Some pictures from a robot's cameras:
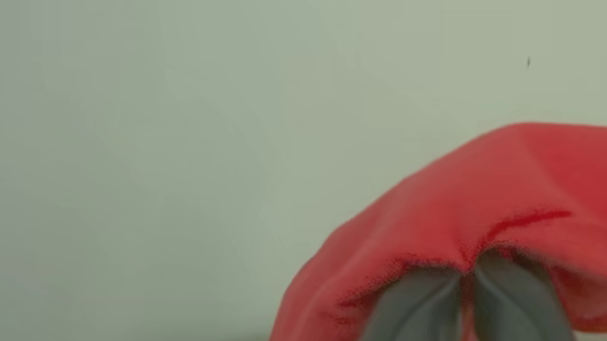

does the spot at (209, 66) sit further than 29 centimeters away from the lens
yes
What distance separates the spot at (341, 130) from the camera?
44.0 centimeters
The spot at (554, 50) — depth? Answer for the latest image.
40.5 centimeters
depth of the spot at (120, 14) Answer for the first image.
39.4 centimeters
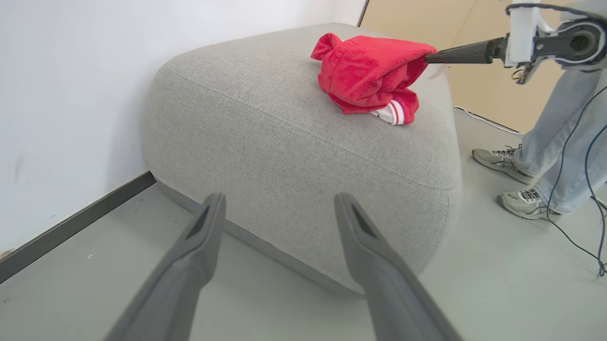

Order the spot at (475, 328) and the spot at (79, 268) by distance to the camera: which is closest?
the spot at (79, 268)
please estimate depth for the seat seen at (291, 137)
38.7 centimeters
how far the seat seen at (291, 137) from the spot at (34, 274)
47.5 centimeters
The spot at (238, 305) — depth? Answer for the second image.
48.1 centimeters
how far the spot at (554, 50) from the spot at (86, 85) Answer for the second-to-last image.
33.0 centimeters
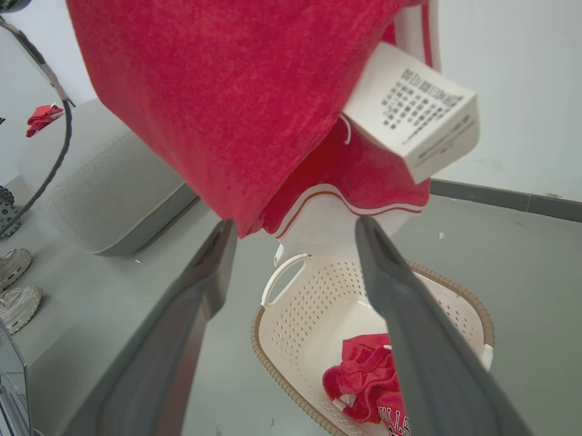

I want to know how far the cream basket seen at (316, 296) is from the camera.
48.0 centimeters
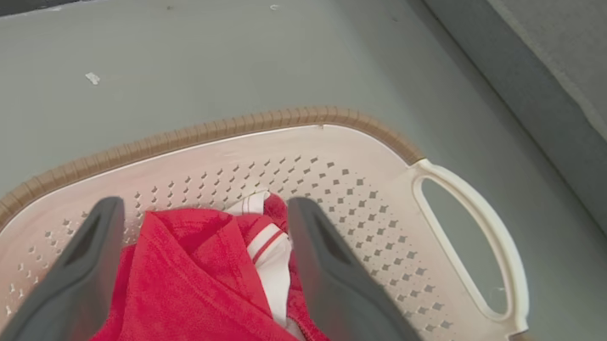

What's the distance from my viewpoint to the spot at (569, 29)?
41.5 centimeters
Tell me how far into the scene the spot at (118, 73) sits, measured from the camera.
39.7 centimeters
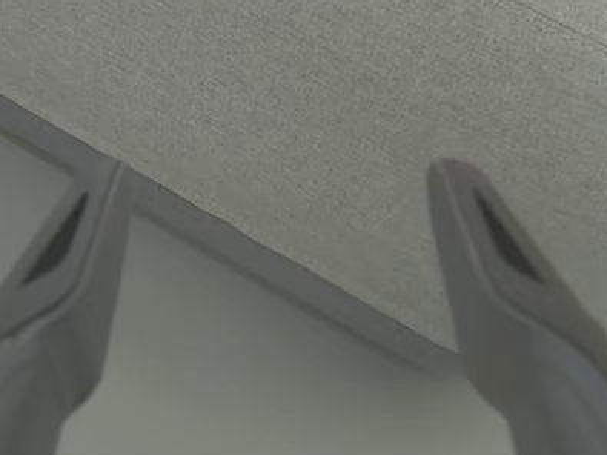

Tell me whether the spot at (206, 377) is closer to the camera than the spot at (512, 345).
no
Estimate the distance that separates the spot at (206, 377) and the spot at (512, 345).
45.4 centimeters
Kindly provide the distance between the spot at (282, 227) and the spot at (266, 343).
12.8 centimeters
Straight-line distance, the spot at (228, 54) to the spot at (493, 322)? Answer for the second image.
77.1 centimeters
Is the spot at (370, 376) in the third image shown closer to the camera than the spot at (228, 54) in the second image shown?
yes
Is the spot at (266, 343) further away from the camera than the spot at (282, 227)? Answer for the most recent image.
yes
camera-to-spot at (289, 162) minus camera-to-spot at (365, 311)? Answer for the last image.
-9.0 centimeters
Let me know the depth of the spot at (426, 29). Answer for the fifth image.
35.8 centimeters
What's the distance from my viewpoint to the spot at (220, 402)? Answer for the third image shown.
53.3 centimeters
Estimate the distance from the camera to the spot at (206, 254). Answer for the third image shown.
9.4 centimeters
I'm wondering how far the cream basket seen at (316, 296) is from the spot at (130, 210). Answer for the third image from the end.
62.9 centimeters
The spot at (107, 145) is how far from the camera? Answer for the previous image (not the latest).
35.7 centimeters
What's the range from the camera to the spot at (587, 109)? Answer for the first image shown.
42.8 centimeters
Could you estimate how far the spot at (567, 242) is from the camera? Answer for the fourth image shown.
50.3 centimeters
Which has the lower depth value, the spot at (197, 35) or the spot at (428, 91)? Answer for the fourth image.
the spot at (197, 35)
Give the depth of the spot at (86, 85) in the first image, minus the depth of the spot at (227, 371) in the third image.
-15.4 centimeters
